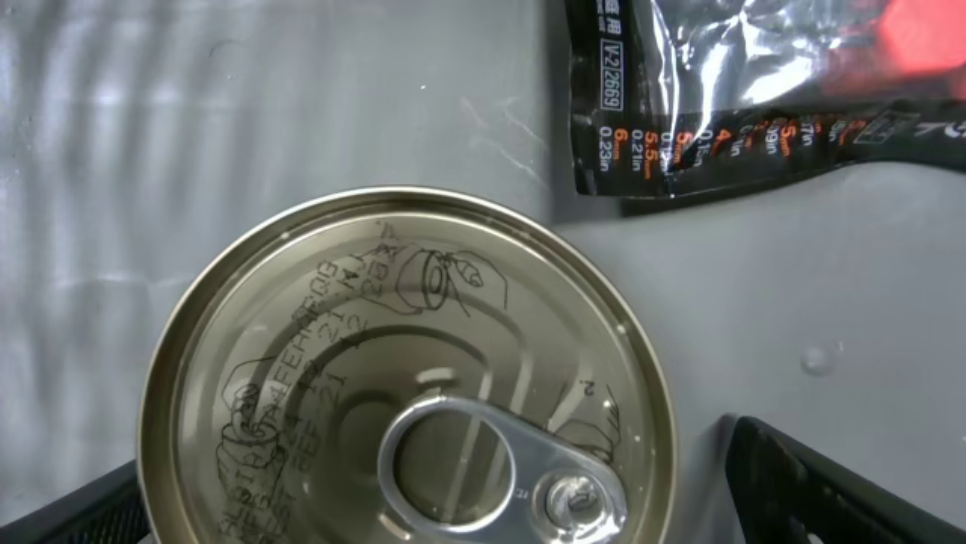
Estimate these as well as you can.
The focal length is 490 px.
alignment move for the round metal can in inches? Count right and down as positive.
-0.4, -1.6
